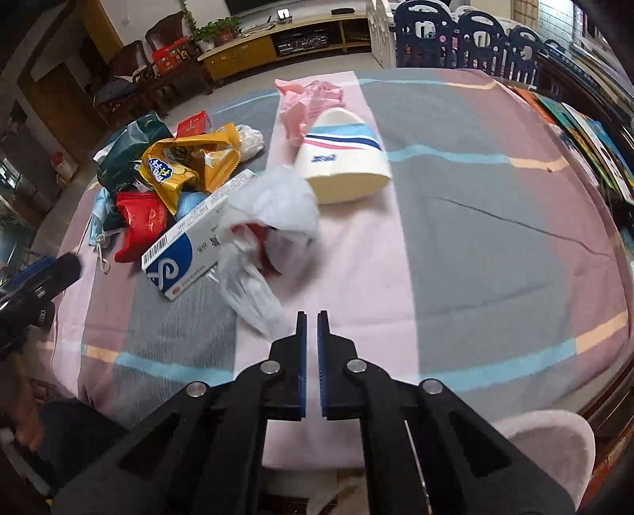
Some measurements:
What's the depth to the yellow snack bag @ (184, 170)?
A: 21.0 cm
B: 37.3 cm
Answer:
A
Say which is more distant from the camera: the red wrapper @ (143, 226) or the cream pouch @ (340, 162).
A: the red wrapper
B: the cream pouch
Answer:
A
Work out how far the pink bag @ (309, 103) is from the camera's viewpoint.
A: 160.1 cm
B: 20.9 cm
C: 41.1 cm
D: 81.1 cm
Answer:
B
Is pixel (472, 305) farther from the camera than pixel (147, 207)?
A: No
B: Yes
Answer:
A
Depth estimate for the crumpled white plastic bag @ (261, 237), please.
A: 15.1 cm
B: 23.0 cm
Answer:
A
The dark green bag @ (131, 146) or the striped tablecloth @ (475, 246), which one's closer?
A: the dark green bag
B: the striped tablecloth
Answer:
B
